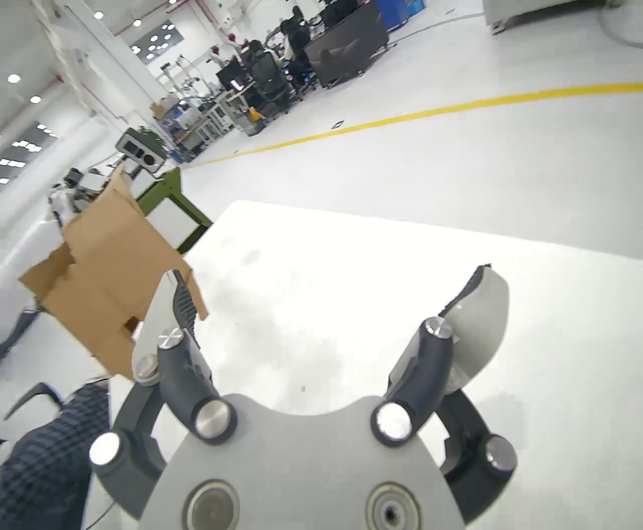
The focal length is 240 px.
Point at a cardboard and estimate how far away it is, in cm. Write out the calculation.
Position in the image: (99, 282)
Endpoints: (63, 325), (165, 240)
Span in pixels = √((165 − 63)² + (325 − 240)²) = 133 px
Real span ≈ 14.1 cm
Distance = focal length × real span / span in pixels = 240 × 14.1 / 133 = 25.4 cm
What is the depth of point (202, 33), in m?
5.108
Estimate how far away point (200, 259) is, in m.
0.651
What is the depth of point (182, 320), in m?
0.091
